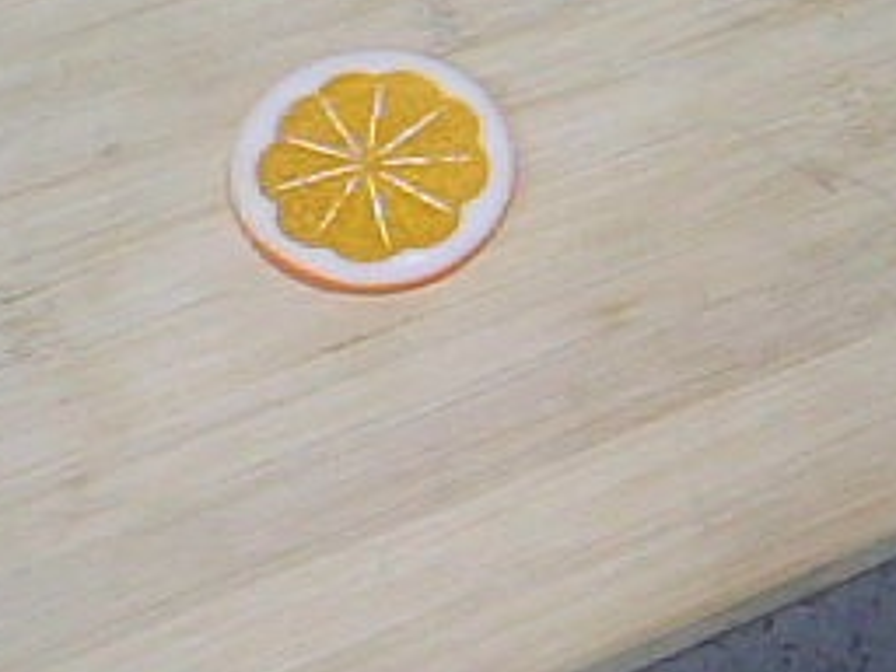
Would you say the orange at [376, 173] is wider than 0.08 m? Answer: No
